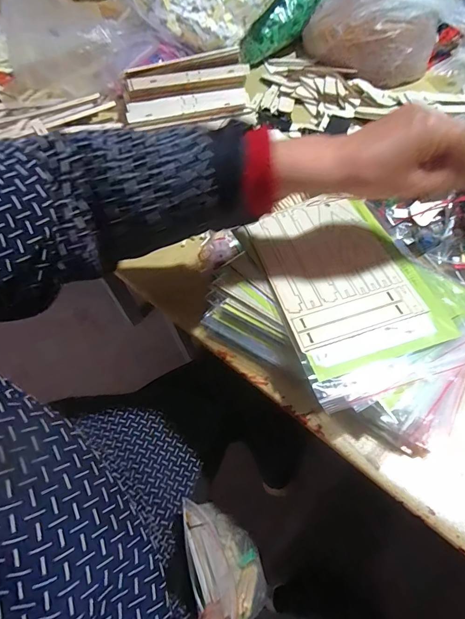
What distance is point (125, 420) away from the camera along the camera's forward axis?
0.535 metres

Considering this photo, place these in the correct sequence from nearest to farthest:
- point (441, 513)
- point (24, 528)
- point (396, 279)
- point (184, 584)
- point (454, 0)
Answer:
point (24, 528) → point (441, 513) → point (396, 279) → point (184, 584) → point (454, 0)

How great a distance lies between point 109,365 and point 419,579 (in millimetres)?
985

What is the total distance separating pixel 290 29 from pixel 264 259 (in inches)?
24.02

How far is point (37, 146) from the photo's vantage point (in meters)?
0.288

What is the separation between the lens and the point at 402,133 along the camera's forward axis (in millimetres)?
260

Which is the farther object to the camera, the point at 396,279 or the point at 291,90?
the point at 291,90

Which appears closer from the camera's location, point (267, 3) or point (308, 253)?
point (308, 253)

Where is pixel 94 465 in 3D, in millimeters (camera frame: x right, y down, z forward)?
(-83, 97, 243)

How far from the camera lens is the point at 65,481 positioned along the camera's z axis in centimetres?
22.3

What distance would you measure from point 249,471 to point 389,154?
0.808m

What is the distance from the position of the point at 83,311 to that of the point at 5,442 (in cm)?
113.1

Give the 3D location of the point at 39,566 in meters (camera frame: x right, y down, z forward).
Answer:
(-0.095, 0.130, 0.203)

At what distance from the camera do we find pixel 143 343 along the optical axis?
1.248m

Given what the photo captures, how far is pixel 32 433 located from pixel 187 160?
208 mm

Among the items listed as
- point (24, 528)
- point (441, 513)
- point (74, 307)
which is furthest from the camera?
point (74, 307)

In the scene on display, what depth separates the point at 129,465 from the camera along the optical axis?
1.623 ft

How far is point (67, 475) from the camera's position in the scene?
0.226 metres

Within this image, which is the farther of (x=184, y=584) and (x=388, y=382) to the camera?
(x=184, y=584)

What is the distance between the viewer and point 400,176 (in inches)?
10.52

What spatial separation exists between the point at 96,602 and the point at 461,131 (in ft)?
1.271

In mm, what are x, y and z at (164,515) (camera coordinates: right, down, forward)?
(-77, 248, 462)

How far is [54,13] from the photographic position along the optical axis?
0.578 metres
